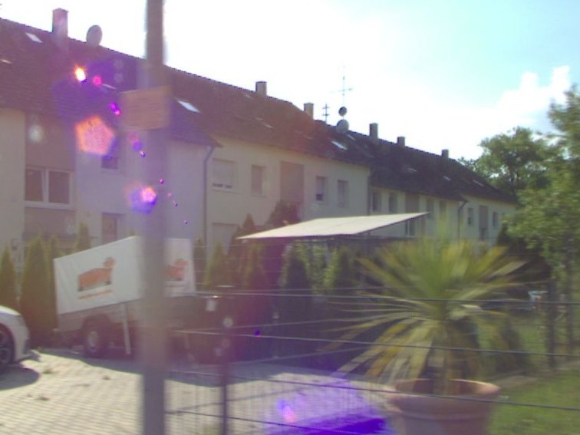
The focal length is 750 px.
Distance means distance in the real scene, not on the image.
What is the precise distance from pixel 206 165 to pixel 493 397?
24.4m

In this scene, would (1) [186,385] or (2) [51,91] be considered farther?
(2) [51,91]

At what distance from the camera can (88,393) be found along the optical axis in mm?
8234

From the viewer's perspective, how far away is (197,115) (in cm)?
3269

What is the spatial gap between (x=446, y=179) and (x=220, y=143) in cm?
3169

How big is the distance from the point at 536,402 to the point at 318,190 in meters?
33.5

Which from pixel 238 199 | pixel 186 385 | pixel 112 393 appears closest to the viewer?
pixel 112 393

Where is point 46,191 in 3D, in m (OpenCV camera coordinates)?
(-8.01, -0.84, 24.02)

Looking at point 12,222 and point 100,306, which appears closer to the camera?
point 100,306

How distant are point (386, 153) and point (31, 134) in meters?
36.7

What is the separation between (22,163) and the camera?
22.9 meters

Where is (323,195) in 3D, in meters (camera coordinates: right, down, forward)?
(1.63, -1.12, 40.21)

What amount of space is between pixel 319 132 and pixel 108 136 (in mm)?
19291

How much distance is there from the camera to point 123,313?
10.9 meters

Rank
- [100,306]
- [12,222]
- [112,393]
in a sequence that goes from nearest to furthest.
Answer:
1. [112,393]
2. [100,306]
3. [12,222]

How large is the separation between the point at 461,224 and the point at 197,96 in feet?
99.8

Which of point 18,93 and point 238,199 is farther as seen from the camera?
point 238,199

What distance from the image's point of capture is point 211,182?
3212 centimetres

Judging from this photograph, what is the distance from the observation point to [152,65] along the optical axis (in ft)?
12.4

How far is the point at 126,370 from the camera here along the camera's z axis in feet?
33.3

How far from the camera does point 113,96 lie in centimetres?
2862

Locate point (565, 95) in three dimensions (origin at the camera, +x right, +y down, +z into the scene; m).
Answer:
(4.79, -2.04, 14.06)

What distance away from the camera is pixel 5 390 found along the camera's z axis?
8419 millimetres
